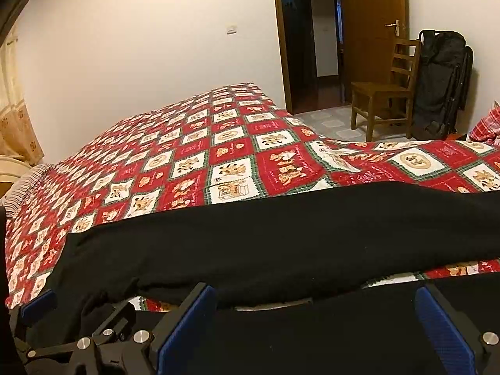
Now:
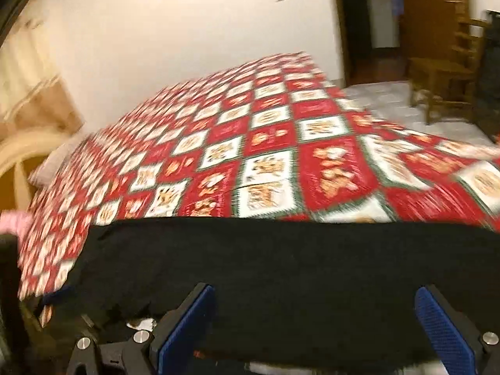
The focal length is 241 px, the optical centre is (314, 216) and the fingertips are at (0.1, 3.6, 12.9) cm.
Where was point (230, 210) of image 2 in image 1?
[203, 203]
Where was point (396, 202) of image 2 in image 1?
[339, 180]
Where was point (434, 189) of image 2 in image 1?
[370, 169]
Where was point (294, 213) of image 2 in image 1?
[259, 197]
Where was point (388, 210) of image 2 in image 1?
[333, 184]
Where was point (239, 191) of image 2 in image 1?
[210, 189]
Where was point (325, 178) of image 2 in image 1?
[281, 173]
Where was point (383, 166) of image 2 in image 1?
[327, 159]
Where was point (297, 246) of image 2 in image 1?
[265, 218]
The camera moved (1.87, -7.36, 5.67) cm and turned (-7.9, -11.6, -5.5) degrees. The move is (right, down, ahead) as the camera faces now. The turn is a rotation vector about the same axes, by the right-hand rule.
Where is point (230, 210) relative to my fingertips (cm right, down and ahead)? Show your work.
Match in image 1: (203, 203)
Lens distortion: small
With the camera's turn undone = (203, 203) rotated by (7.9, 11.6, 5.5) degrees = (259, 163)
Shift in y = 163 - 210 = -47 px
Pixels from centre = 163 - 216 = -53 px
Depth = (focal length * move down - pixels from centre * move ahead) / shift = (241 * (-7.36) - (-53) * 5.67) / (-47) = (-1773.76 - (-300.51)) / (-47) = -1473.25 / (-47) = 31.3 cm
Right of the camera ~ -11.5 cm
Down from the camera ~ -0.7 cm
Offset = (right, down, depth) - fingertips = (-11.5, -0.7, 31.3) - (0.1, 3.6, 12.9) = (-11.6, -4.3, 18.4) cm
Between the fingers? no
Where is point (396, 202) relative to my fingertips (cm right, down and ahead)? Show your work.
Match in image 1: (339, 180)
Lens distortion: small
With the camera's turn undone = (339, 180) rotated by (7.9, 11.6, 5.5) degrees = (397, 148)
Shift in y = 148 - 202 = -54 px
Pixels from centre = 148 - 216 = -68 px
Depth = (focal length * move down - pixels from centre * move ahead) / shift = (241 * (-7.36) - (-68) * 5.67) / (-54) = (-1773.76 - (-385.56)) / (-54) = -1388.2 / (-54) = 25.7 cm
Right of the camera ~ 9.0 cm
Down from the camera ~ -1.5 cm
Offset = (right, down, depth) - fingertips = (9.0, -1.5, 25.7) - (0.1, 3.6, 12.9) = (8.9, -5.1, 12.8) cm
Between the fingers? no
